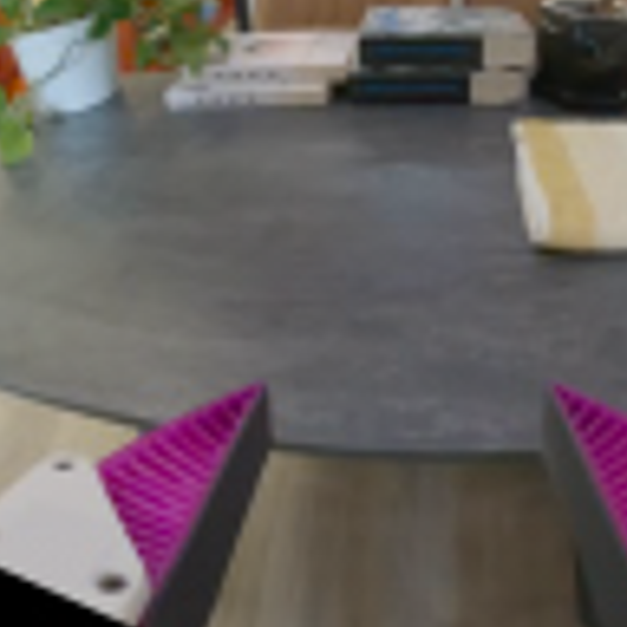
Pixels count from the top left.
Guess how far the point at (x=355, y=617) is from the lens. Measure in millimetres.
917 millimetres
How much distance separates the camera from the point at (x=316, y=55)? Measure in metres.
0.658 metres
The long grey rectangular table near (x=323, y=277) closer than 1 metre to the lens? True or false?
true
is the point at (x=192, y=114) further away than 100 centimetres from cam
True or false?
false
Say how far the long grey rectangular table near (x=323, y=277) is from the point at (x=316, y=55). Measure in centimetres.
37.4 centimetres
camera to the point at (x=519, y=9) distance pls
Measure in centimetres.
100.3 centimetres
